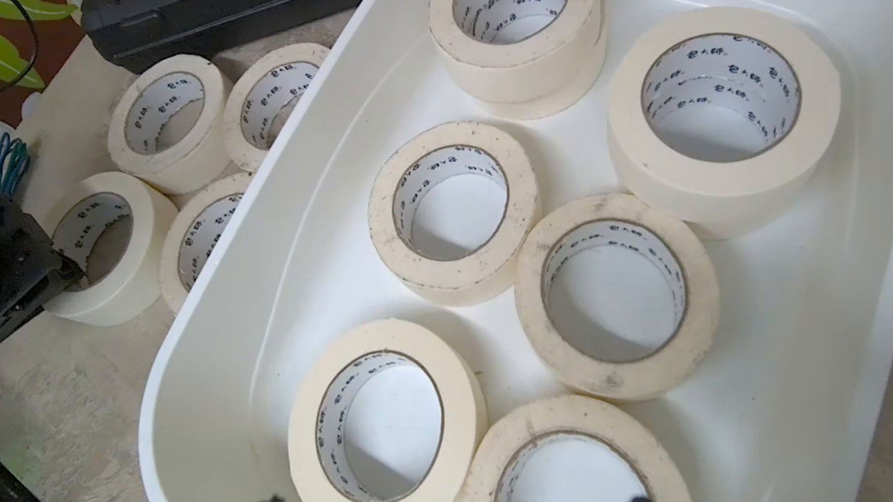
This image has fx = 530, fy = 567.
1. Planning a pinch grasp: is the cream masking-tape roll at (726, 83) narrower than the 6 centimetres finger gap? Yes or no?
No
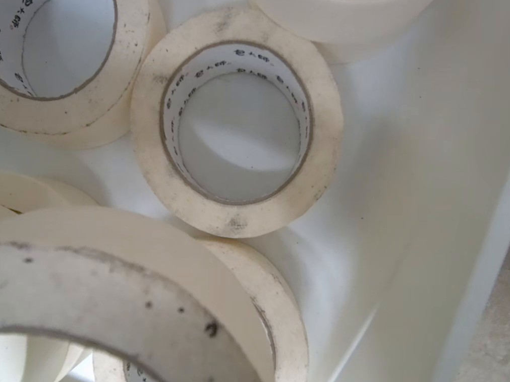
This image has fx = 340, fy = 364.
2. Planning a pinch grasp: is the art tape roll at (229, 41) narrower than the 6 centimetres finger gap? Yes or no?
No
